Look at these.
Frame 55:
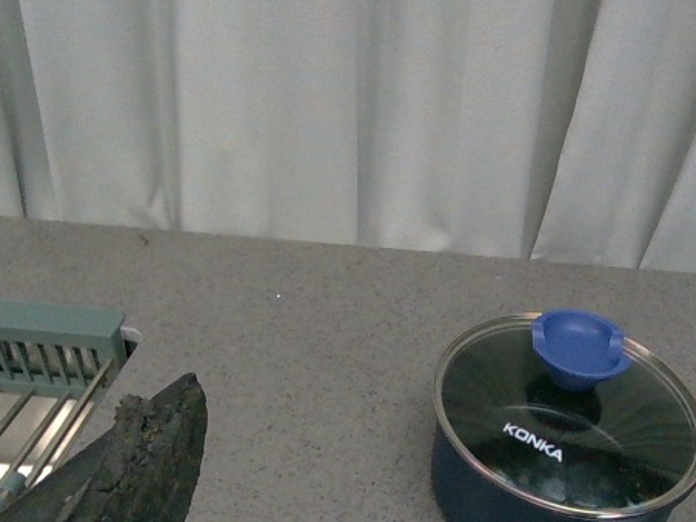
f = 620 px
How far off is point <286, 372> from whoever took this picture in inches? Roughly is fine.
about 21 inches
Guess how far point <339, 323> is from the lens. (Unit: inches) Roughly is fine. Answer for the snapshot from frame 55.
about 23 inches
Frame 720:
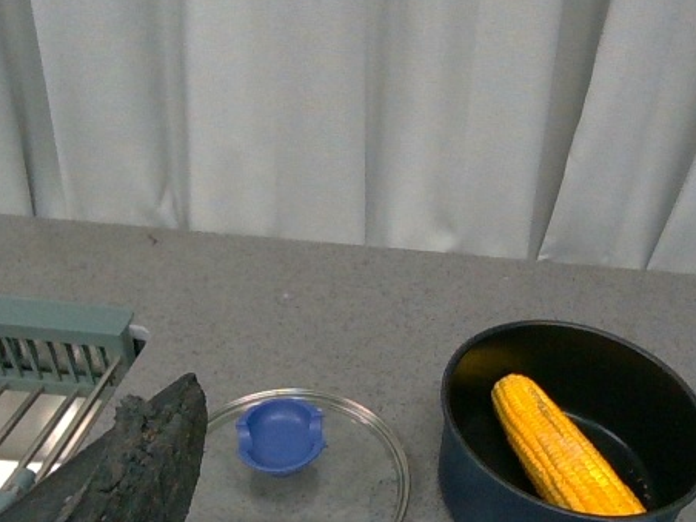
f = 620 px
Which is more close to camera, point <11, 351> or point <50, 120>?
point <11, 351>
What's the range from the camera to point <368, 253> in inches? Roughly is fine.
about 28 inches
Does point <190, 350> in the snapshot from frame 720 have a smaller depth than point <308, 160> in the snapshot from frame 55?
yep
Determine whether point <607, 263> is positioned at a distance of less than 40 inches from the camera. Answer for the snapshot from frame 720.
yep
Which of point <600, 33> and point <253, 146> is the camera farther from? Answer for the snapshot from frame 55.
point <253, 146>
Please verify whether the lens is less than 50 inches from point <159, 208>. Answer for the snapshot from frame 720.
yep
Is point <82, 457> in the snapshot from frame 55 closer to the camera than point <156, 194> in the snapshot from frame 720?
yep
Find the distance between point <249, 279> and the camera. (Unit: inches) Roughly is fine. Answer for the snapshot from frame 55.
about 26 inches
